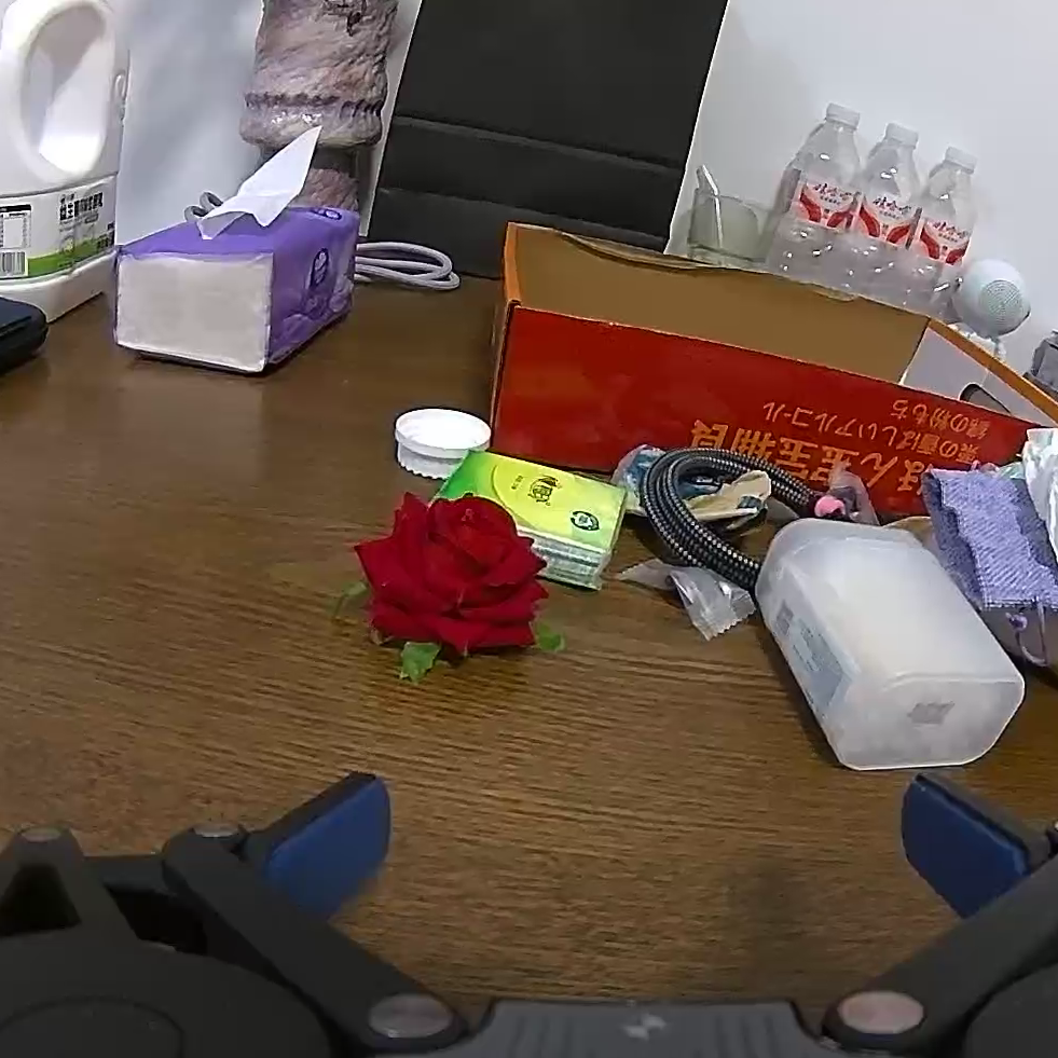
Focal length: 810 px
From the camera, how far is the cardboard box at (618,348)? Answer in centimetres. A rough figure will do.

By my estimate, the cardboard box at (618,348) is 33 cm from the camera.

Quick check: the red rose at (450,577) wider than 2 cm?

Yes

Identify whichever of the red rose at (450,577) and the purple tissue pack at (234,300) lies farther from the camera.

Between the purple tissue pack at (234,300) and the red rose at (450,577), the one that lies farther from the camera is the purple tissue pack.

